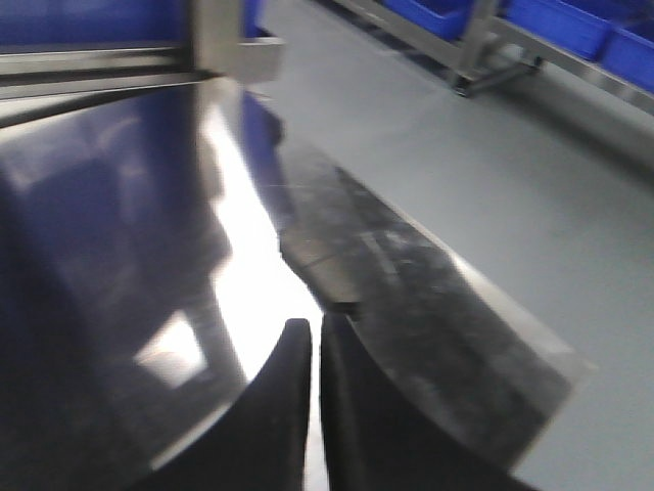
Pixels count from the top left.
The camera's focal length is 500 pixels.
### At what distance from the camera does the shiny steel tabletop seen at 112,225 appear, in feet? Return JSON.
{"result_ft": 1.6}

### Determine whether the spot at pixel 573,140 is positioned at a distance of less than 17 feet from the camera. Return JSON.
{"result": true}

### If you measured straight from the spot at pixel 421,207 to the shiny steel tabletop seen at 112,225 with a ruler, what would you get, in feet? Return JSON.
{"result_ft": 4.3}

